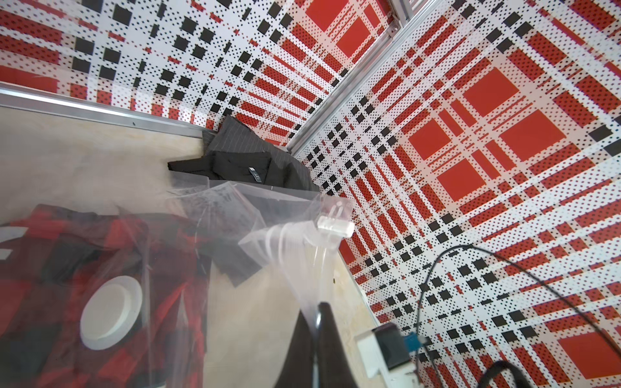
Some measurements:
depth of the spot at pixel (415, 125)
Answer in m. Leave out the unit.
0.550
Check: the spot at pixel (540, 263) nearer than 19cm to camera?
no
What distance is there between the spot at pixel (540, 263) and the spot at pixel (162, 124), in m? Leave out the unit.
0.791
